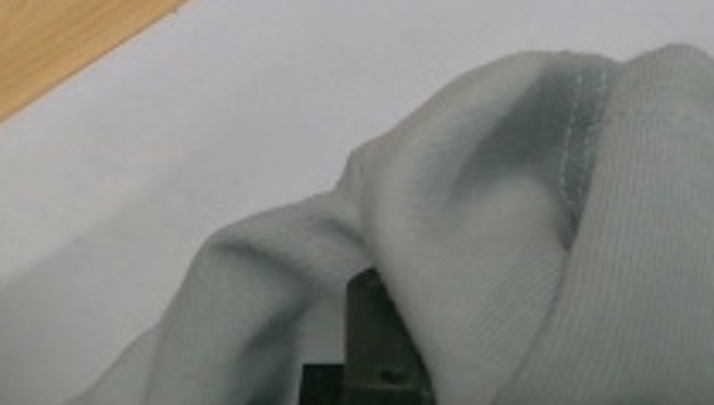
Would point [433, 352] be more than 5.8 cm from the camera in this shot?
Yep
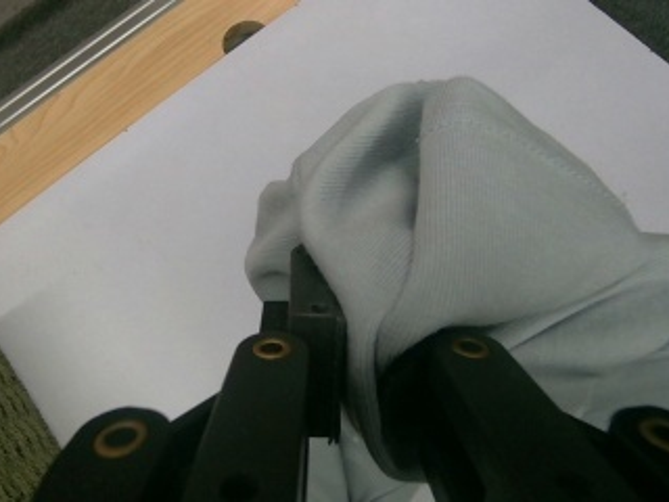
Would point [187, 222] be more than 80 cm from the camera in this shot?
Nope
